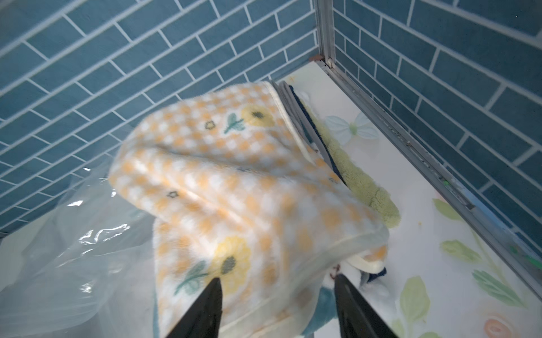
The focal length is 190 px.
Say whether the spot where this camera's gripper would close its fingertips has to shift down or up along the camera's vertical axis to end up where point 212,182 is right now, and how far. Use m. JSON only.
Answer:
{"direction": "up", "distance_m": 0.043}

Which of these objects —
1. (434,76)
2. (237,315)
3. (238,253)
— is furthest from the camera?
(434,76)

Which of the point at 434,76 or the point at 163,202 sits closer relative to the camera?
the point at 163,202

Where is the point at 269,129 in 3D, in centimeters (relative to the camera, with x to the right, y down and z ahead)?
(-0.4, -5.9, 27.3)

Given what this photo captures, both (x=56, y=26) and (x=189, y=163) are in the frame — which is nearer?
(x=189, y=163)

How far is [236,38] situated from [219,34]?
1.68 inches

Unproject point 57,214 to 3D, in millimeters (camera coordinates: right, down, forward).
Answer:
(-676, 118, 595)

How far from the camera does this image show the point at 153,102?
505mm

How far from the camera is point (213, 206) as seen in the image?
8.06 inches

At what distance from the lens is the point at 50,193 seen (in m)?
0.601

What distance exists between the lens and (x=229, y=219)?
19.4cm

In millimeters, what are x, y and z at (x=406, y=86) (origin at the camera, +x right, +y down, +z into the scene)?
(254, -155, 361)

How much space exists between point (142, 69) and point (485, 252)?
2.293 ft

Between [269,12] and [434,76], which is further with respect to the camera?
[269,12]

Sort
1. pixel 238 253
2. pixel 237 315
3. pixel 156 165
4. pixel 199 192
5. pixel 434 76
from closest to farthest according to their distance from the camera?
1. pixel 237 315
2. pixel 238 253
3. pixel 199 192
4. pixel 156 165
5. pixel 434 76

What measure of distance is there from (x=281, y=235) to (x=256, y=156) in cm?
11.5

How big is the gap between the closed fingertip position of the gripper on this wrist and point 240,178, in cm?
11.1

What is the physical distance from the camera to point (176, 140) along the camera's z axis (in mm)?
270

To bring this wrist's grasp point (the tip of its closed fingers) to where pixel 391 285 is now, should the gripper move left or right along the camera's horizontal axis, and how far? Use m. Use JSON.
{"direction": "right", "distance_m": 0.164}

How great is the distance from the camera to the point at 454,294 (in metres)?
0.242

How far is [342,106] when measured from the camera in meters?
0.437

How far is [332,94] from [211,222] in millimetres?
406

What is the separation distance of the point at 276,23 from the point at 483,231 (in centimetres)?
56.8

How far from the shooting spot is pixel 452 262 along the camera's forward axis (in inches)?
10.15

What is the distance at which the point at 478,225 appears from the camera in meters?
0.283

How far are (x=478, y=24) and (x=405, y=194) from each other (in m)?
0.215

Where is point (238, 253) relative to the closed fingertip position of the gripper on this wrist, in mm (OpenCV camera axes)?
(-33, 18, 82)
